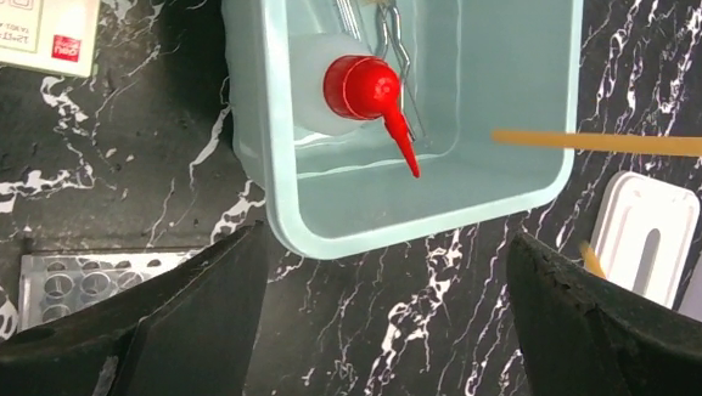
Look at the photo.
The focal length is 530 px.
Pick the nearer of the spot at 296,117 and the spot at 236,383. Tell me briefly. Pretty sure it's the spot at 236,383.
How far is the spot at 232,196 from me, looking through this camera? (Unit: centimetres) Round it. Tell me briefly. Approximately 39cm.
Distance from the red-nozzled white squeeze bottle at 354,85 to the spot at 236,383? (Unit: centimetres) Round it. Tell me briefly. Straight line: 17cm.
Work out which of the red-nozzled white squeeze bottle at 354,85 and the spot at 688,34 is closer to the camera. Tell me briefly. The red-nozzled white squeeze bottle at 354,85 is closer to the camera.
Report the point-to-point distance between the spot at 661,193 and the spot at 232,196. (Unit: centimetres) Round it. Tell me briefly. Somewhere around 56cm.
At what distance from the camera does the spot at 237,117 appear? (Unit: centimetres) Round it. Tell me briefly. It's 35cm away.
Depth reading at the spot at 290,305? (Unit: centimetres) Round it. Tell me briefly. That's 44cm.
how far the spot at 237,117 from the spot at 688,34
(Unit: centimetres) Round it. Tell me briefly. That's roughly 60cm.
